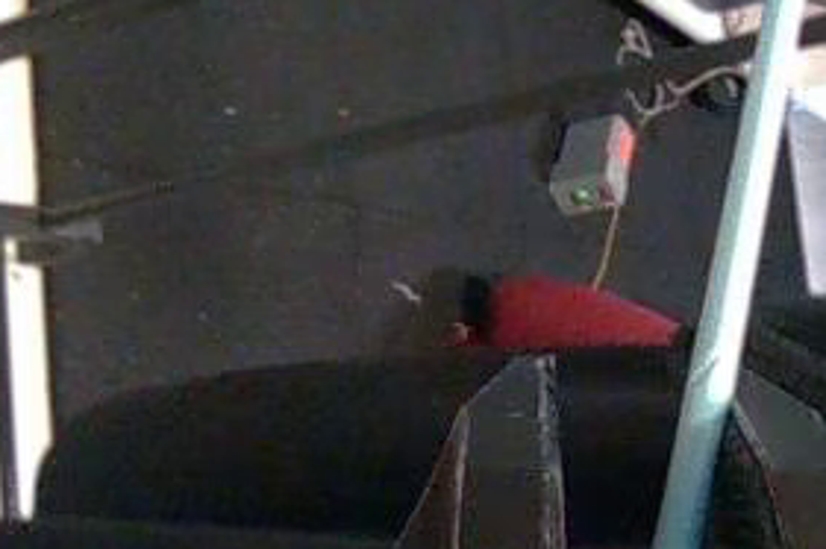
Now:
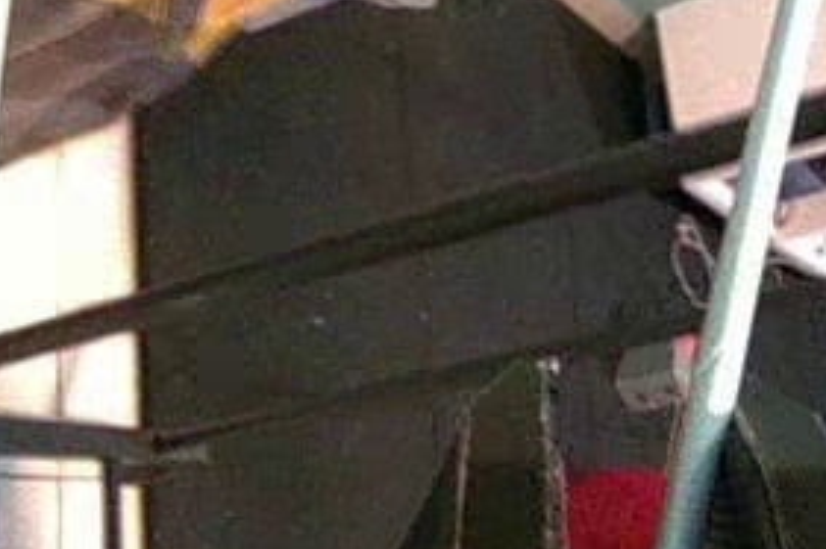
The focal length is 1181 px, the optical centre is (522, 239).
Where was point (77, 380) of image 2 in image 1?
out of view
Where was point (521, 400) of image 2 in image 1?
on the gripper
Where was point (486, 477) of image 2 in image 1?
on the gripper
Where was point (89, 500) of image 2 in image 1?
out of view
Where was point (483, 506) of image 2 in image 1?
on the gripper
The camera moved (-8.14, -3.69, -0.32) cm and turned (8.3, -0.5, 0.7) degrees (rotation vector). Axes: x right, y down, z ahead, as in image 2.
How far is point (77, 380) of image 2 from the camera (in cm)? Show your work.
In image 1: out of view, so can't triangulate
Depth by eye ≈ 95.3 cm
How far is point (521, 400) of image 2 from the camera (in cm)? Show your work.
In image 1: it moves with the camera, so can't triangulate
Depth by eye ≈ 9.3 cm
